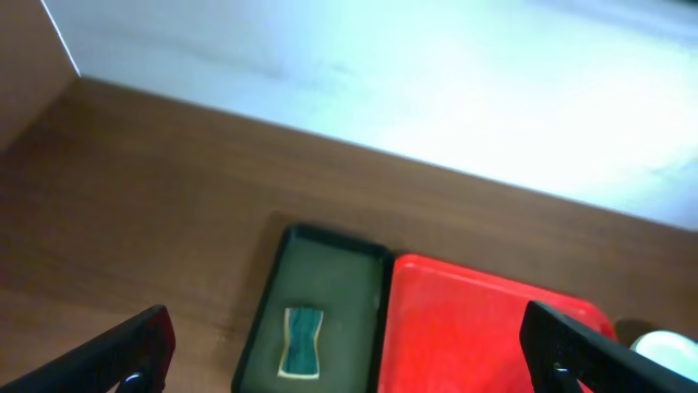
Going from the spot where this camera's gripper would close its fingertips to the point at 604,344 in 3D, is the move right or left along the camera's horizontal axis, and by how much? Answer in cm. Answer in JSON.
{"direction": "right", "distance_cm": 5.1}

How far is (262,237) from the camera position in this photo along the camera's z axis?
1.958 feet

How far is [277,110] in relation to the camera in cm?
71.1

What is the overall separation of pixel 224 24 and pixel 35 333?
1.701ft

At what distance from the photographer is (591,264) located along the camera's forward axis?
27.69 inches

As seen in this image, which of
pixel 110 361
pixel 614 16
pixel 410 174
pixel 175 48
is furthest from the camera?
pixel 410 174

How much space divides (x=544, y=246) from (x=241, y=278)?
1.906ft

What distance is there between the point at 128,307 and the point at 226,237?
6.56 inches

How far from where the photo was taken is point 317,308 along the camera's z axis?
1.798 feet

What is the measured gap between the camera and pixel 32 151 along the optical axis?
59.9cm

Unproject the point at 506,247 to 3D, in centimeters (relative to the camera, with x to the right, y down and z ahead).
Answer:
(30.4, 9.7, 68.6)

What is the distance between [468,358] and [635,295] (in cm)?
39.8

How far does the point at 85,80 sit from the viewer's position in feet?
2.316

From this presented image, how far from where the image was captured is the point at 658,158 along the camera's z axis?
0.662 metres

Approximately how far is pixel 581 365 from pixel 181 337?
0.531m

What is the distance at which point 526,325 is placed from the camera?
0.094 m

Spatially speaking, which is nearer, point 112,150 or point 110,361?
point 110,361

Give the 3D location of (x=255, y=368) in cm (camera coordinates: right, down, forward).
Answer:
(-13.0, 23.6, 48.5)

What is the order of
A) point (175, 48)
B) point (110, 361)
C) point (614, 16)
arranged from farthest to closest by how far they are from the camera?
1. point (175, 48)
2. point (614, 16)
3. point (110, 361)

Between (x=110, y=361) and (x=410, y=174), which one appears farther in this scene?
(x=410, y=174)

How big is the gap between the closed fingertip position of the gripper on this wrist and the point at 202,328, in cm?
48.4

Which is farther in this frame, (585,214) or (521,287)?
(585,214)

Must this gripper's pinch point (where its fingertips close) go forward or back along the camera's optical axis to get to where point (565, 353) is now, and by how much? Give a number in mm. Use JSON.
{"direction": "back", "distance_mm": 18}

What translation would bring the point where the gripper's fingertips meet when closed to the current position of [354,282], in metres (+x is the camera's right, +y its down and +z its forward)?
(0.009, 0.106, 0.488)

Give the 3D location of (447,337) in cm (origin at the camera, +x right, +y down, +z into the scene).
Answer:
(15.6, 22.4, 56.4)

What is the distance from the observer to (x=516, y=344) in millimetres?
580

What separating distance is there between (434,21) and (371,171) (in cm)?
30.1
